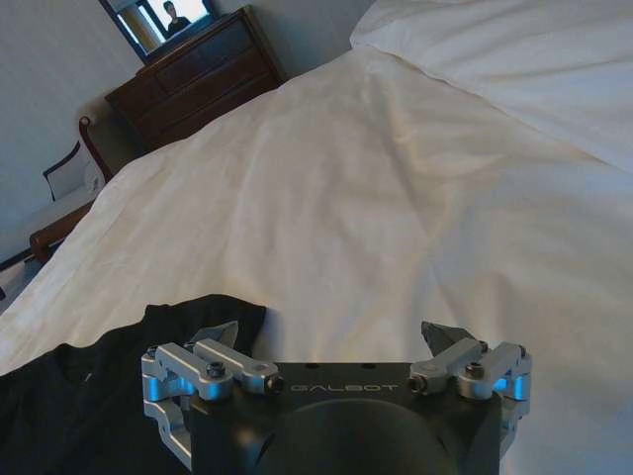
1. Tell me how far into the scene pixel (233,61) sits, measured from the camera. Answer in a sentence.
Relative to the camera, pixel (233,61) sits at a depth of 2618 millimetres.
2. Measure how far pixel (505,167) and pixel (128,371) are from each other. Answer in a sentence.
Taking depth into account, pixel (505,167) and pixel (128,371) are 459 millimetres apart.
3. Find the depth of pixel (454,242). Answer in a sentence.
Pixel (454,242) sits 346 millimetres from the camera.
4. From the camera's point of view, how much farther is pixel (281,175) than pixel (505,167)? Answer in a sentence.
The distance from the camera to pixel (281,175) exceeds that to pixel (505,167) by 252 millimetres.
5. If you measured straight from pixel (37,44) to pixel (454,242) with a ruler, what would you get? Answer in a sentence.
The segment joining pixel (37,44) and pixel (454,242) has a length of 3722 millimetres.
